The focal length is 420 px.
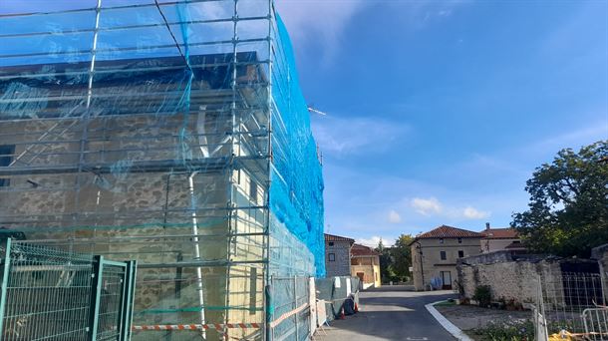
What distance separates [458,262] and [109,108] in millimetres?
22676

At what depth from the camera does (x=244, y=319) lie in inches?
391

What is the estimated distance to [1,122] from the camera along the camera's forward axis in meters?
9.89

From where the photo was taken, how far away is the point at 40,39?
9898 mm

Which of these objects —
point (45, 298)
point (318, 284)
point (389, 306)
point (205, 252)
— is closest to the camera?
point (45, 298)

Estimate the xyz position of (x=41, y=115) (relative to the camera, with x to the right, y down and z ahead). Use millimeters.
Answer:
(-6140, -1293, 9836)

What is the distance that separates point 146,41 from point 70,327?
6.76m

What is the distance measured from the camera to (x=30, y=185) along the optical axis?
32.7 ft

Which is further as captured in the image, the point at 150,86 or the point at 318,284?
the point at 318,284

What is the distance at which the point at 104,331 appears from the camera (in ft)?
19.2

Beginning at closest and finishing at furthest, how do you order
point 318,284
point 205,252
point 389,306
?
point 205,252, point 318,284, point 389,306

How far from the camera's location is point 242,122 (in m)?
9.21

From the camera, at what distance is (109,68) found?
32.3 ft

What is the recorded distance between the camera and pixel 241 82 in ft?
31.0

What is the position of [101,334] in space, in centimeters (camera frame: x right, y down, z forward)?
(-276, 223, 573)

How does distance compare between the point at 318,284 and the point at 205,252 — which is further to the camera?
the point at 318,284

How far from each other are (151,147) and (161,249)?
7.76 feet

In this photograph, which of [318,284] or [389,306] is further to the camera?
[389,306]

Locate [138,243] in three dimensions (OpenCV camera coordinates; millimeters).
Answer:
(-3645, 1609, 9242)

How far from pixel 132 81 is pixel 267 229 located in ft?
15.9

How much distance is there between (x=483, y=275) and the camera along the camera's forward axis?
22219mm

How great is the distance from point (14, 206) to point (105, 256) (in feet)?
9.53

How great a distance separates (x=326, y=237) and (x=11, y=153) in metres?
36.1
